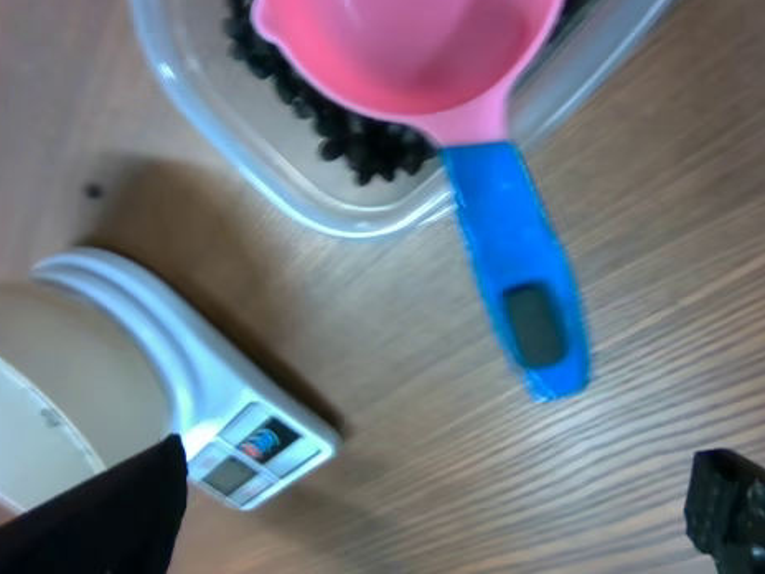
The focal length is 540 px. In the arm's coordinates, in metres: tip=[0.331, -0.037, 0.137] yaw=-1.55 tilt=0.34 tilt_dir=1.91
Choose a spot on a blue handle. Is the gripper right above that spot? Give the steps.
Blue handle: pixel (521, 268)
Going straight down, the gripper lands at: (513, 308)
Offset right in the picture ≈ 0.001 m
Offset up in the picture ≈ 0.010 m
Picture right, in the arm's axes = (cos(yaw), sin(yaw)) = (cos(-1.55), sin(-1.55)) = (0.021, -1.000)
Picture up, in the arm's axes = (-sin(yaw), cos(yaw)) = (1.000, 0.021)
Move = offset right × picture right + offset up × picture up = 0.001 × (0.021, -1.000) + 0.010 × (1.000, 0.021) = (0.010, -0.001) m
New position = tip + move = (0.331, -0.037) + (0.010, -0.001) = (0.341, -0.038) m
Length of the move = √(0.010² + (-0.001)²) = 0.010 m
Lined up (within 0.02 m)? 0.010 < 0.02, so yes
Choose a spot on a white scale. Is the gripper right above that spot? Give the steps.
White scale: pixel (258, 441)
Going straight down, the gripper lands at: (513, 308)
Offset right in the picture ≈ -0.177 m
Offset up in the picture ≈ -0.198 m
Picture right, in the arm's axes = (cos(yaw), sin(yaw)) = (cos(-1.55), sin(-1.55)) = (0.021, -1.000)
Picture up, in the arm's axes = (-sin(yaw), cos(yaw)) = (1.000, 0.021)
Move = offset right × picture right + offset up × picture up = -0.177 × (0.021, -1.000) + (-0.198) × (1.000, 0.021) = (-0.202, 0.173) m
New position = tip + move = (0.331, -0.037) + (-0.202, 0.173) = (0.129, 0.136) m
Length of the move = √((-0.202)² + 0.173²) = 0.266 m
Lined up (within 0.02 m)? 0.266 ≥ 0.02, so no
